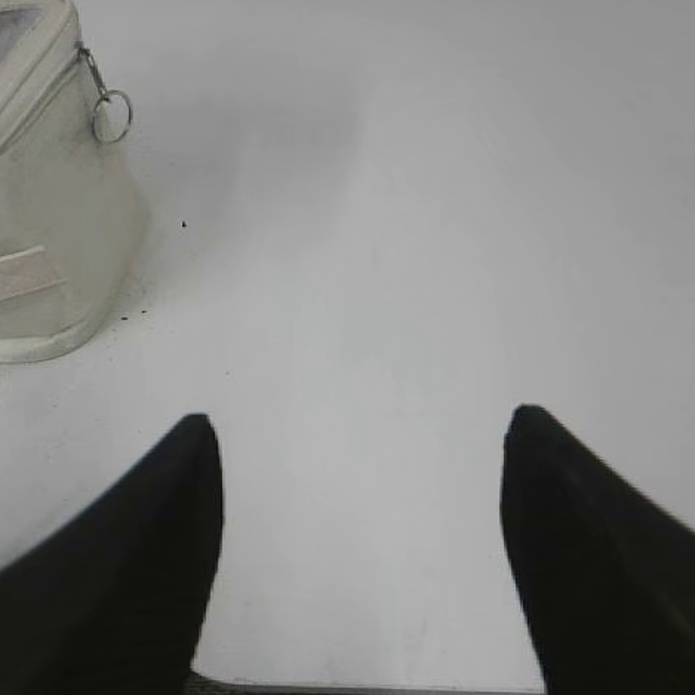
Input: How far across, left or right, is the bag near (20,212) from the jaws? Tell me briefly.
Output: I'd say 0.142 m to the left.
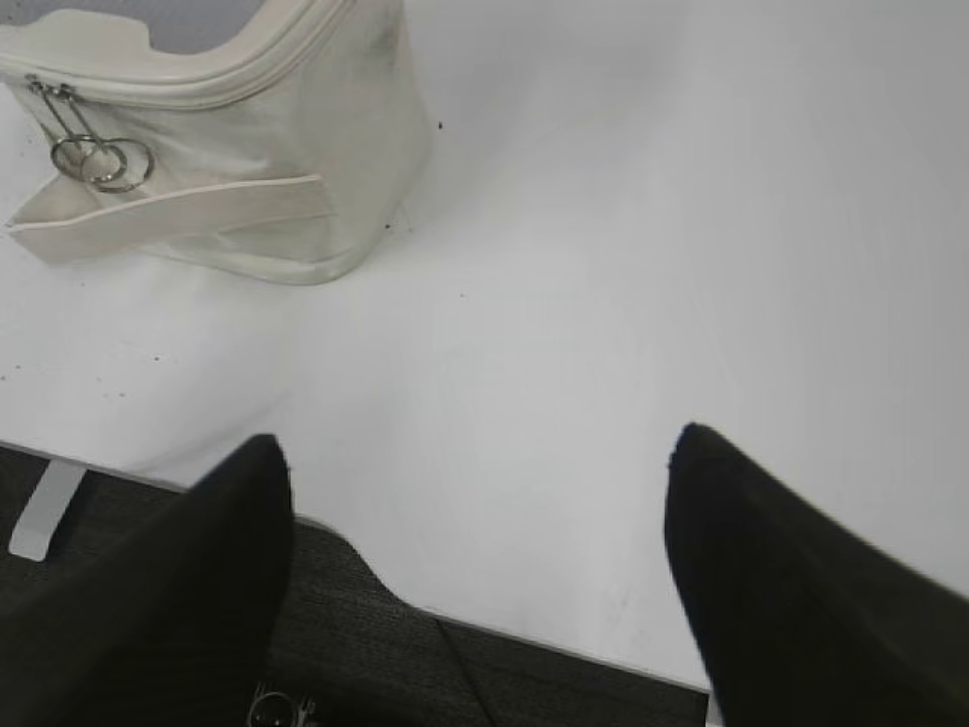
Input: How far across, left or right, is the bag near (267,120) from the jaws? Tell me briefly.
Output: I'd say 0.085 m to the left.
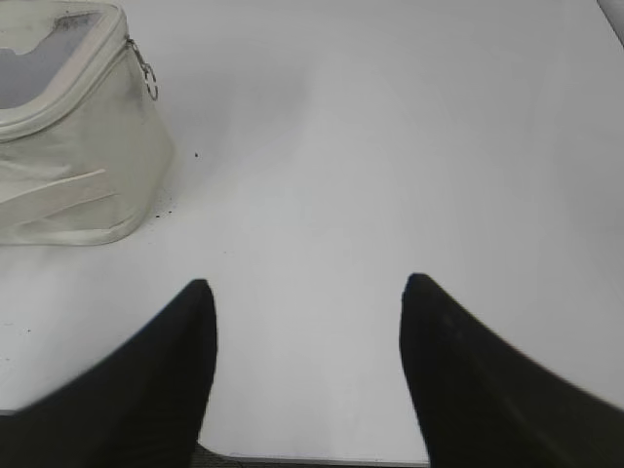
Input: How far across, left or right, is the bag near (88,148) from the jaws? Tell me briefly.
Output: I'd say 0.140 m to the left.
